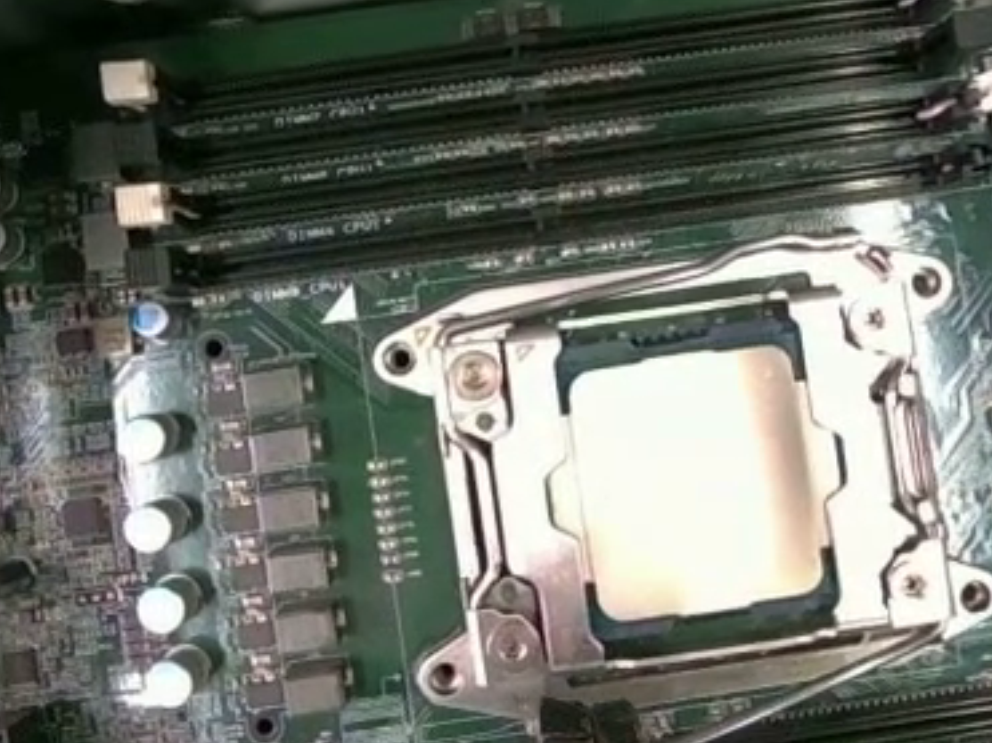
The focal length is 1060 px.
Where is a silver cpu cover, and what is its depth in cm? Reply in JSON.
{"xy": [688, 444], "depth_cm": 17.8}
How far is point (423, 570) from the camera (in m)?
0.184
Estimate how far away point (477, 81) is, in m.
0.188
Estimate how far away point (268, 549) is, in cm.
17.9
